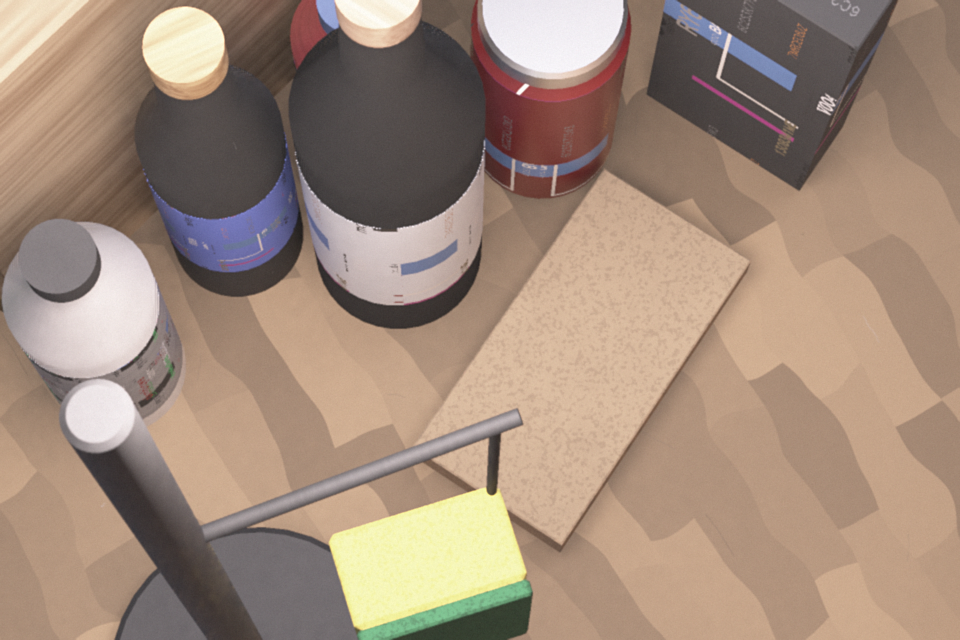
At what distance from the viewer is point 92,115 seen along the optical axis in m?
0.98

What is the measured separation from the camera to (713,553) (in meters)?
1.09

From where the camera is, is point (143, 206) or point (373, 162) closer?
point (373, 162)

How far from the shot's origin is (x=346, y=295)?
1.08 m

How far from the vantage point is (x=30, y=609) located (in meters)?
1.08

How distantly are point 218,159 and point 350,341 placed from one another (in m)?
0.17

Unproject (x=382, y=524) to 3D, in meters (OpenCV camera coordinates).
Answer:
(-0.034, 0.071, 0.849)

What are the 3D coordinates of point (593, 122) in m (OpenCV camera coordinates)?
(0.048, -0.084, 1.044)

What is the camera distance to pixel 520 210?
3.703 feet

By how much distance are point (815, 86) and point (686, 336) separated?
0.14 m

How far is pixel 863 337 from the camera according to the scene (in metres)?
1.11

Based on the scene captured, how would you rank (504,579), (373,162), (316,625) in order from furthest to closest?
(316,625) → (373,162) → (504,579)

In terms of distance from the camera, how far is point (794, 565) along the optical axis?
108.5 centimetres

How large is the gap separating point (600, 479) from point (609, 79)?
18.2 cm

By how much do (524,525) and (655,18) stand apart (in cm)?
25.2

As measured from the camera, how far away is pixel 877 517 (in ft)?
3.58

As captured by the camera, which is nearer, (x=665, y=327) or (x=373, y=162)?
(x=373, y=162)

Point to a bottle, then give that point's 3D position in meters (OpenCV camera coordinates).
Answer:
(216, 159), at (-0.103, -0.063, 0.963)
